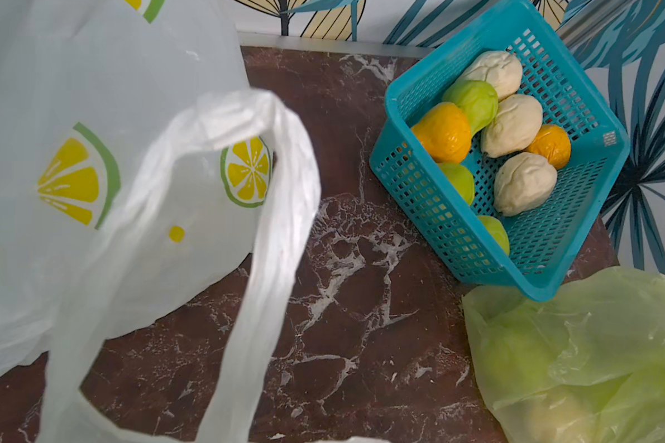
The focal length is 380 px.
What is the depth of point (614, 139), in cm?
53.5
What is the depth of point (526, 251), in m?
0.462
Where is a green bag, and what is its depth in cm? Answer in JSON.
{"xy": [621, 390], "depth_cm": 37.8}
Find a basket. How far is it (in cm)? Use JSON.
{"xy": [546, 232], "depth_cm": 46.6}
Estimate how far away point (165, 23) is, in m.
0.258
